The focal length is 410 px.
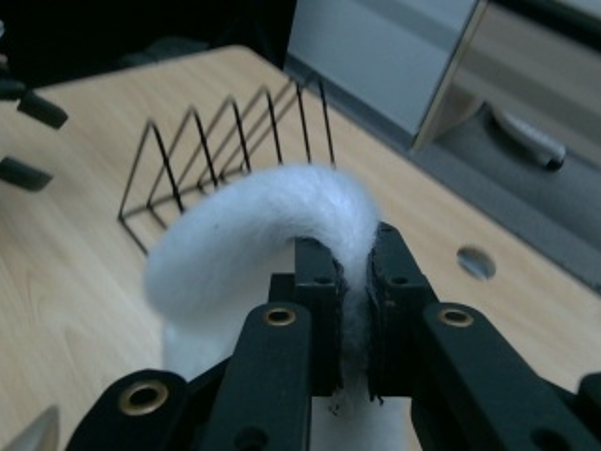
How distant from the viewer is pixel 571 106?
1.21m

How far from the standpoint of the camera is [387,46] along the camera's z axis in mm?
1519

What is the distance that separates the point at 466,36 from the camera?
4.310 feet

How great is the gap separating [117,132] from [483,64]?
1.24 m

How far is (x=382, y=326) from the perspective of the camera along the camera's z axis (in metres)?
0.08

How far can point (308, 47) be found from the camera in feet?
5.88

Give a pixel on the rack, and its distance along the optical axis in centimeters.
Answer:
(222,141), 54.9 centimeters

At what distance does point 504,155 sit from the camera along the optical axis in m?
1.76

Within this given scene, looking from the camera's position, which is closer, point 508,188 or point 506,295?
point 506,295

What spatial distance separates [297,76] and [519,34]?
98.3cm

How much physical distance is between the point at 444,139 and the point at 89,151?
156.2 centimetres

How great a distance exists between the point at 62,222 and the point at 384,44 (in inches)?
55.80

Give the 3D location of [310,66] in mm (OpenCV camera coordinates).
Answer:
(48, -716, 1836)

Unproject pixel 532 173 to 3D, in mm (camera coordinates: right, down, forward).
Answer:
(979, -218, 1693)

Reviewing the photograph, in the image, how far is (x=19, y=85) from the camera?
1.278 feet

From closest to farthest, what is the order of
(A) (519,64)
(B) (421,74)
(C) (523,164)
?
1. (A) (519,64)
2. (B) (421,74)
3. (C) (523,164)

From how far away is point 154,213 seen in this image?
44.6cm

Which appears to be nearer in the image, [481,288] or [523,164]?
[481,288]
